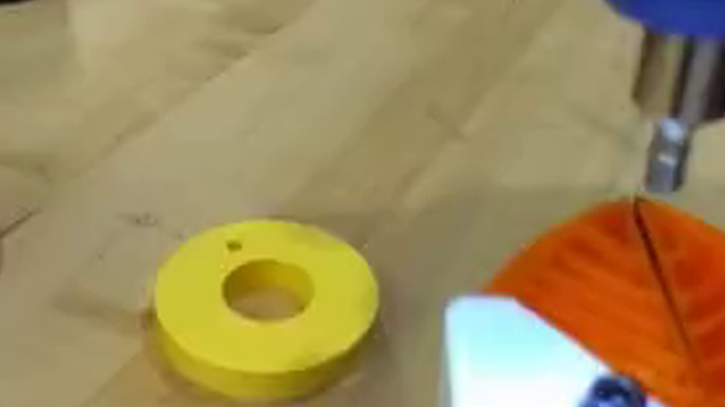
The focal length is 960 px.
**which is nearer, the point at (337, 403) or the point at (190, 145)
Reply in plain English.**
The point at (337, 403), I think.

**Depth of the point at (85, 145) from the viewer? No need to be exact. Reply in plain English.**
Roughly 49cm from the viewpoint.

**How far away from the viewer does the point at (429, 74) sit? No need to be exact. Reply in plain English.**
Somewhere near 57cm.

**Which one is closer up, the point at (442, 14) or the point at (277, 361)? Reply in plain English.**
The point at (277, 361) is the nearer one.

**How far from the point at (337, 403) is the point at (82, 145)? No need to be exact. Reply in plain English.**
Approximately 21cm.

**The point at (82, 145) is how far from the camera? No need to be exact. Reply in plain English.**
The depth is 49cm.

